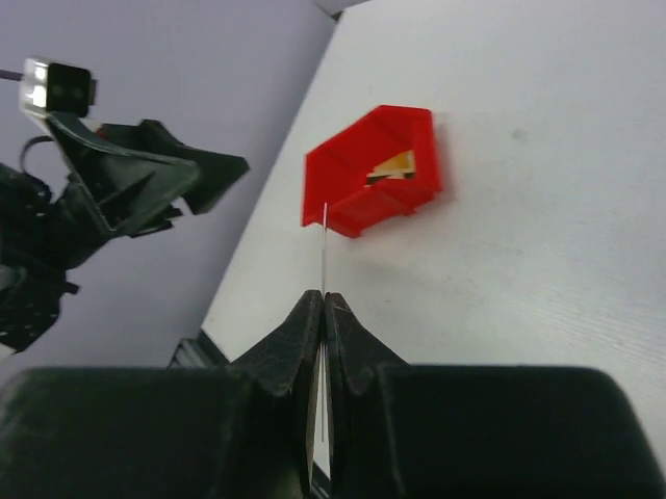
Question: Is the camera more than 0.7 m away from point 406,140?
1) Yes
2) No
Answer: 2

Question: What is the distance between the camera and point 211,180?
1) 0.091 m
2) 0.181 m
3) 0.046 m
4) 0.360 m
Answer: 4

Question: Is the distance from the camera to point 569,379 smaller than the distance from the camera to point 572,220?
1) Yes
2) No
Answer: 1

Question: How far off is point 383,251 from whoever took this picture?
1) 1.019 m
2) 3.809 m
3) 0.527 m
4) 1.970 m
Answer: 3

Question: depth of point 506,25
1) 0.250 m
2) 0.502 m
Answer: 2

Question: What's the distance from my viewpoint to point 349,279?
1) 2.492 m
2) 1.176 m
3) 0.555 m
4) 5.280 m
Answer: 3

